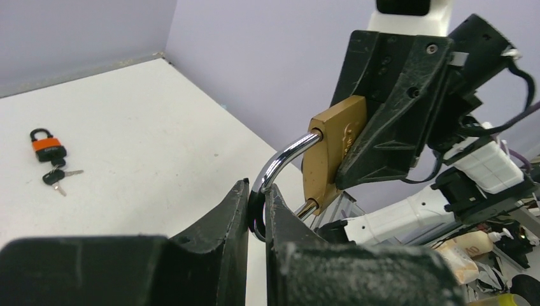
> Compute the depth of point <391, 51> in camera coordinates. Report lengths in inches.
approximately 8.1in
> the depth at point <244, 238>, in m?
approximately 0.098m
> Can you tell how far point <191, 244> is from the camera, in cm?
approximately 6.9cm
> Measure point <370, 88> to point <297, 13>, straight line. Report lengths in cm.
approximately 59.4cm
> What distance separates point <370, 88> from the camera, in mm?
approximately 217mm
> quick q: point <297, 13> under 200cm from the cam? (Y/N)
Y
